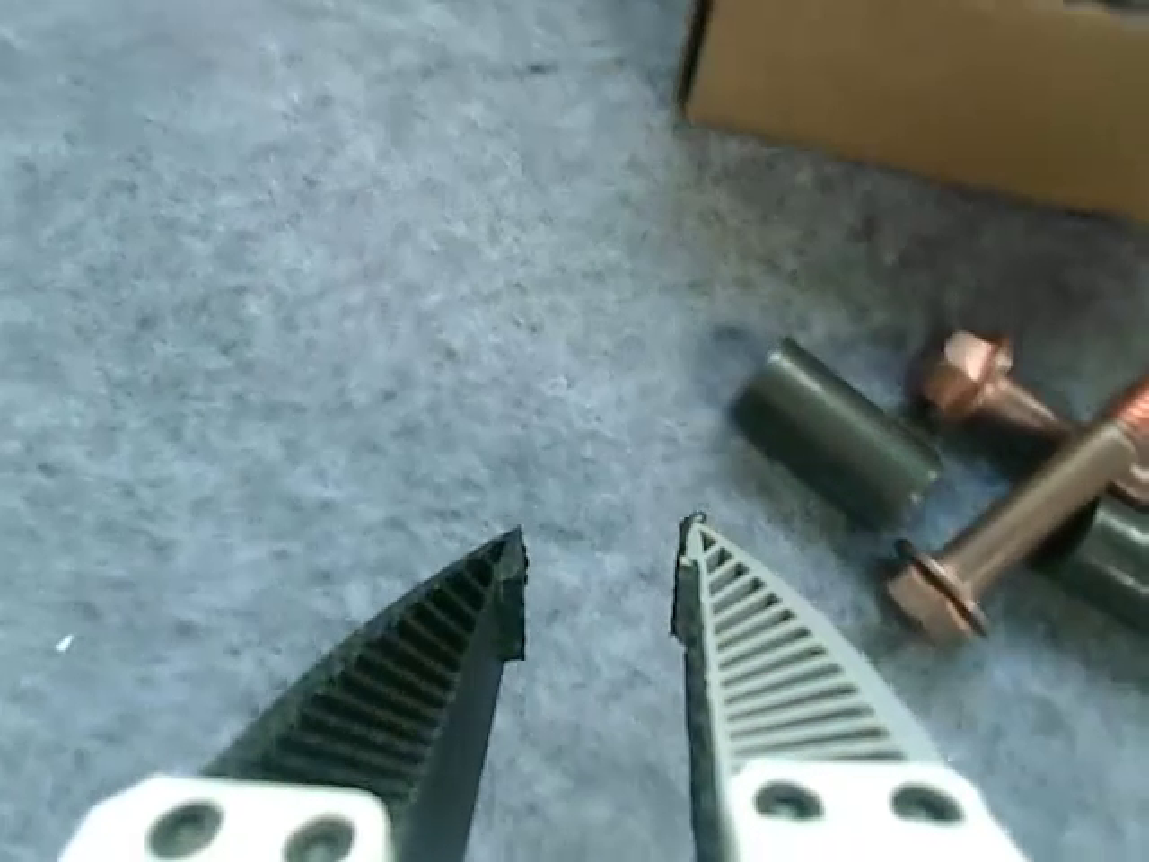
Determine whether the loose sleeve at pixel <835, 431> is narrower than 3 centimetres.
Yep
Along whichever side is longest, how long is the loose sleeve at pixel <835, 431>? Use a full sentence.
Tip to tip, the loose sleeve at pixel <835, 431> measures about 3.3 centimetres.
